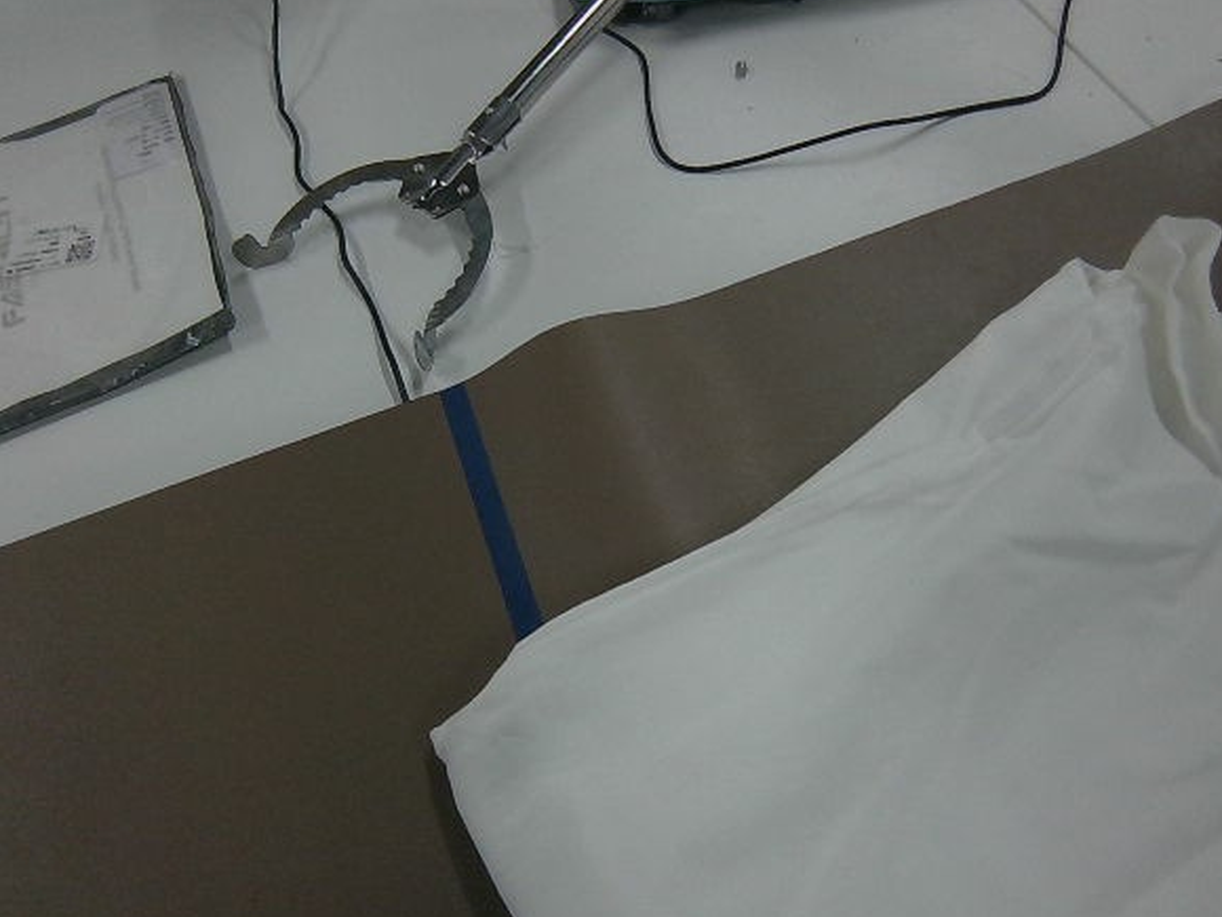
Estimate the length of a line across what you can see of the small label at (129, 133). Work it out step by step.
Physical size ≈ 5.0 cm
Opposite edges: (104, 142), (176, 119)
Apparent size = √((176 - 104)² + (142 - 119)²) = 76 px
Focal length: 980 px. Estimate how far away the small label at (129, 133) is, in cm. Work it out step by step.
Distance = focal length × physical size / apparent size = 980 × 5.0 / 76 = 64.5 cm
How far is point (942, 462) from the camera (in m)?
0.33
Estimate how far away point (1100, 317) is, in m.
0.35
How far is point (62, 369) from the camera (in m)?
0.55
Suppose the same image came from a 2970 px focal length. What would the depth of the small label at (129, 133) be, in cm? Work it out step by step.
Distance = focal length × physical size / apparent size = 2970 × 5.0 / 76 = 195.4 cm
